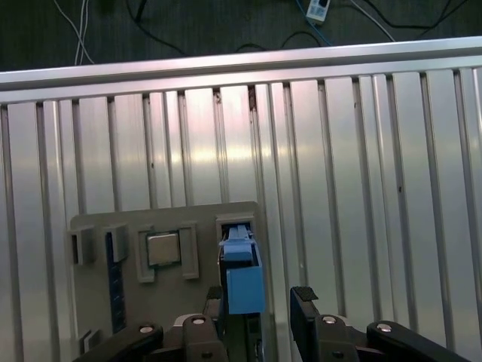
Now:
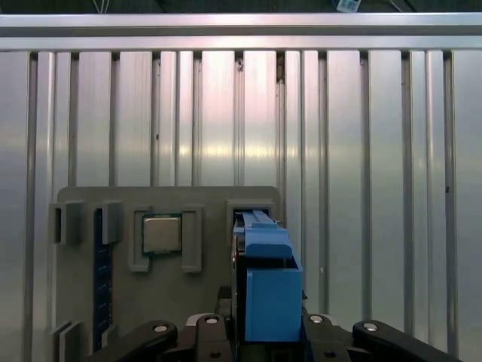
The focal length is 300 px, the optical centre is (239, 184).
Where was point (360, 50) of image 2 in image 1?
[317, 79]
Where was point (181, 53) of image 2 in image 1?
[167, 93]
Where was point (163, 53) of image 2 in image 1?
[151, 94]
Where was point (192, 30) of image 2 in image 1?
[174, 72]
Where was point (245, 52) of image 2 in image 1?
[221, 88]
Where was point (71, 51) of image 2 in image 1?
[72, 98]
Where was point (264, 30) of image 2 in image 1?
[236, 68]
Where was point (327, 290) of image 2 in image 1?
[307, 283]
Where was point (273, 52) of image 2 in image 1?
[245, 86]
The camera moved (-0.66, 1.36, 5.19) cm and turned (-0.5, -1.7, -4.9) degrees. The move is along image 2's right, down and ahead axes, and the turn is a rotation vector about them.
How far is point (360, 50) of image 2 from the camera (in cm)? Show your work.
In image 1: (317, 79)
Lens distortion: small
Without the rotation = (317, 79) rotated by (0.5, 1.7, 4.9) degrees = (336, 83)
Shift in y = 83 − 50 = 33 px
Pixels from centre = 83 − 184 = -101 px
Depth = (focal length × move down − pixels from centre × move ahead) ÷ shift = (300 × 1.36 − (-101) × 5.19) ÷ 33 = (408 − (-524.19)) ÷ 33 = 932.19 ÷ 33 = 28.2 cm
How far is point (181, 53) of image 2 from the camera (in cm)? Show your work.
In image 1: (167, 93)
Lens distortion: small
Without the rotation = (167, 93) rotated by (0.5, 1.7, 4.9) degrees = (184, 85)
Shift in y = 85 − 53 = 32 px
Pixels from centre = 85 − 184 = -99 px
Depth = (focal length × move down − pixels from centre × move ahead) ÷ shift = (300 × 1.36 − (-99) × 5.19) ÷ 32 = (408 − (-513.81)) ÷ 32 = 921.81 ÷ 32 = 28.8 cm
